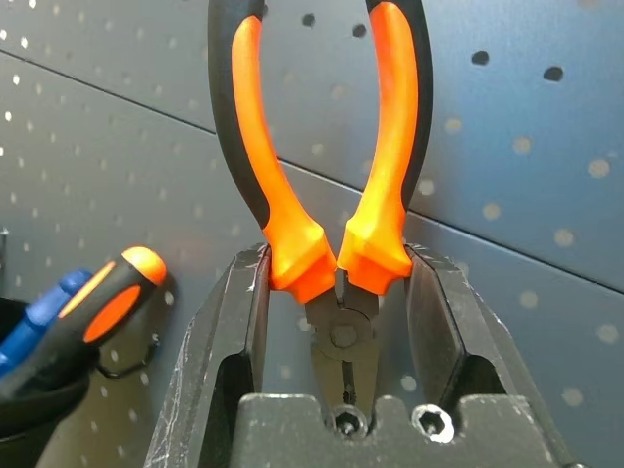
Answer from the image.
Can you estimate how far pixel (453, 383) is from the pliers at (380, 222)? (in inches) 2.0 inches
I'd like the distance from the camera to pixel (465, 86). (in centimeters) 14.9 centimeters
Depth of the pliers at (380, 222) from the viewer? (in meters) 0.123 meters
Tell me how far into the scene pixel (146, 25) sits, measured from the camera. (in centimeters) 21.1 centimeters
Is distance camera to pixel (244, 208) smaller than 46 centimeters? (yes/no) Yes
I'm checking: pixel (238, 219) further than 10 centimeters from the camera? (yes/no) Yes
